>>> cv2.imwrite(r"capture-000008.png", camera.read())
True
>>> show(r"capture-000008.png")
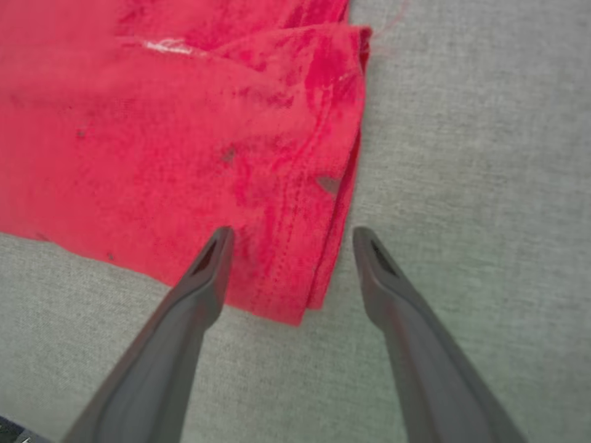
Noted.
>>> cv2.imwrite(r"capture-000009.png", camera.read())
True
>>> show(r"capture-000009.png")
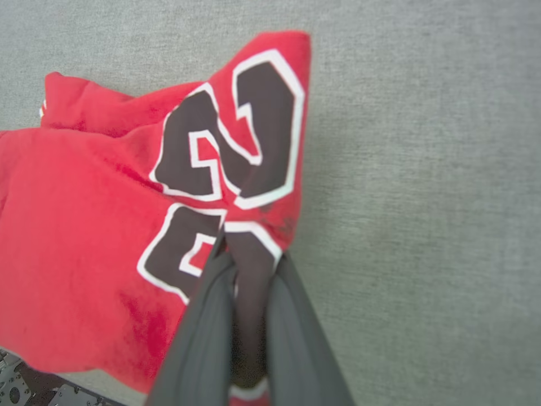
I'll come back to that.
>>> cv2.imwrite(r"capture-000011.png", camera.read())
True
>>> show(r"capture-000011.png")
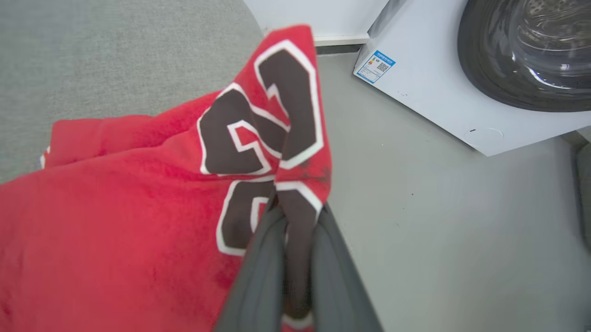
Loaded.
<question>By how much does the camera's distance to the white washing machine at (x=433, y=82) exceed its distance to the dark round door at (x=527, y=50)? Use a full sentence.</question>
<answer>Taking the dark round door at (x=527, y=50) as the reference, the white washing machine at (x=433, y=82) is farther away by 7.1 inches.</answer>
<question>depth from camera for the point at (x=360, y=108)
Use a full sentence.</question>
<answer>The estimated depth of the point at (x=360, y=108) from the camera is 27.6 inches.</answer>
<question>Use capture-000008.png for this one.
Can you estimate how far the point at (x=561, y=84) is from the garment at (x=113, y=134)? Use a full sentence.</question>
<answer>Measured in 3D, the distance from the garment at (x=113, y=134) to the point at (x=561, y=84) is 7.1 inches.</answer>
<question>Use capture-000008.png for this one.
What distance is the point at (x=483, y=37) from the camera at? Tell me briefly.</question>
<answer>The camera depth at the point at (x=483, y=37) is 4.4 inches.</answer>
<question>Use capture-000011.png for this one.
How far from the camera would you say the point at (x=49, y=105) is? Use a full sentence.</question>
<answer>The range from the camera to the point at (x=49, y=105) is 6.3 inches.</answer>
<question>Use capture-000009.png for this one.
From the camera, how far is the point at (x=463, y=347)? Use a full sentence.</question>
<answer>By my estimate, the point at (x=463, y=347) is 5.0 inches from the camera.</answer>
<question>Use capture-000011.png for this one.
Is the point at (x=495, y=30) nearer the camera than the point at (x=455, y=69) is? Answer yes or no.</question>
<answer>Yes.</answer>
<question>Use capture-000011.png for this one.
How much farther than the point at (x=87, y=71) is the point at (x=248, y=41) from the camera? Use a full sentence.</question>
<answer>Depth-wise, the point at (x=248, y=41) exceeds the point at (x=87, y=71) by 3.0 inches.</answer>
